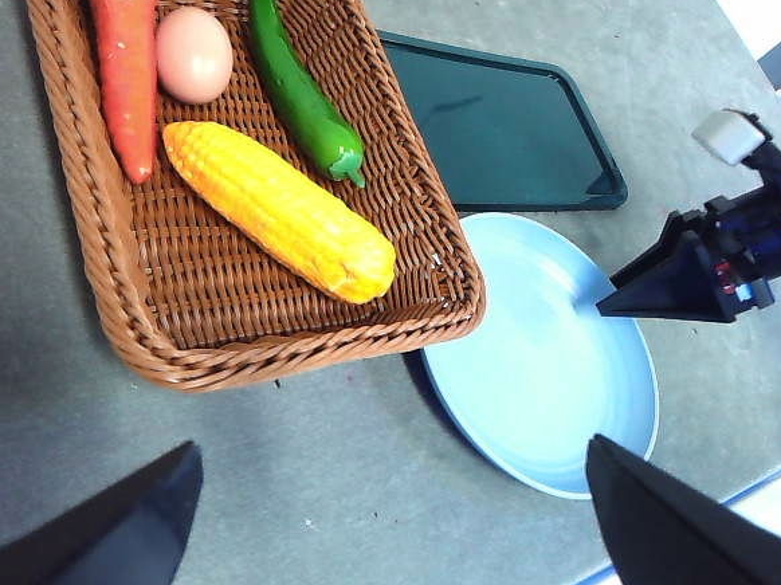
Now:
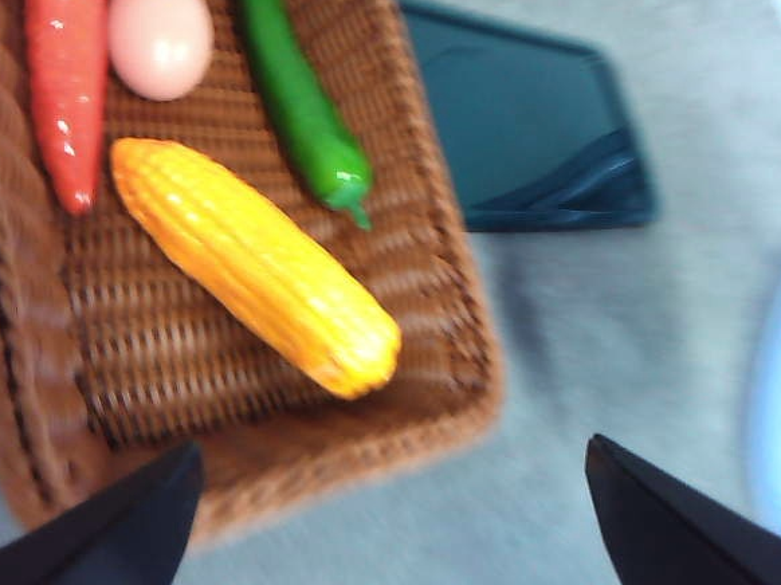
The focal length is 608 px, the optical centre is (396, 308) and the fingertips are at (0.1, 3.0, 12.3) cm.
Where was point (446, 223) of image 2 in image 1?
[426, 178]
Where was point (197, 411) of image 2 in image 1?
[242, 329]
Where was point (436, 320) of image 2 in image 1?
[428, 256]
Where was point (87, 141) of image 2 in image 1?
[146, 128]
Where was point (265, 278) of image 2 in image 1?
[289, 210]
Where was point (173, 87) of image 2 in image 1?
[206, 92]
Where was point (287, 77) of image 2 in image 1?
[293, 83]
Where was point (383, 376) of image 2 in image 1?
[386, 285]
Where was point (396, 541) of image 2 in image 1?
[412, 447]
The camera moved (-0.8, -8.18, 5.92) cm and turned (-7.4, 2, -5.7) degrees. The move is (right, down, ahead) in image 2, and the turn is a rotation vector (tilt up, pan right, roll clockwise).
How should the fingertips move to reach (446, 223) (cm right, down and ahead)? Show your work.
Match in image 1: (426, 178)
Lens distortion: small
With the camera's turn undone = (426, 178) rotated by (7.4, -2, 5.7) degrees = (423, 96)
Disparity in y = 96 - 223 = -127 px
Pixels from centre = 96 - 308 = -212 px
Depth = (focal length * move down - pixels from centre * move ahead) / disparity = (608 * (-8.18) - (-212) * 5.92) / (-127) = (-4973.44 - (-1255.04)) / (-127) = -3718.4 / (-127) = 29.3 cm
Right of the camera = (x - centre x) * depth / focal length = (446 - 396) * 29.3 / 608 = 2.4 cm
Down from the camera = (y - centre y) * depth / focal length = (223 - 308) * 29.3 / 608 = -4.1 cm
Offset = (right, down, depth) - fingertips = (2.4, -4.1, 29.3) - (0.1, 3.0, 12.3) = (2.3, -7.1, 17.0) cm
Between the fingers? no
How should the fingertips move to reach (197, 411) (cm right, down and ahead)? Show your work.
Match in image 1: (242, 329)
Lens distortion: small
With the camera's turn undone = (242, 329) rotated by (7.4, -2, 5.7) degrees = (221, 233)
Disparity in y = 233 - 411 = -178 px
Pixels from centre = 233 - 308 = -75 px
Depth = (focal length * move down - pixels from centre * move ahead) / disparity = (608 * (-8.18) - (-75) * 5.92) / (-178) = (-4973.44 - (-444)) / (-178) = -4529.44 / (-178) = 25.4 cm
Right of the camera = (x - centre x) * depth / focal length = (197 - 396) * 25.4 / 608 = -8.3 cm
Down from the camera = (y - centre y) * depth / focal length = (411 - 308) * 25.4 / 608 = 4.3 cm
Offset = (right, down, depth) - fingertips = (-8.3, 4.3, 25.4) - (0.1, 3.0, 12.3) = (-8.4, 1.3, 13.1) cm
Between the fingers? no
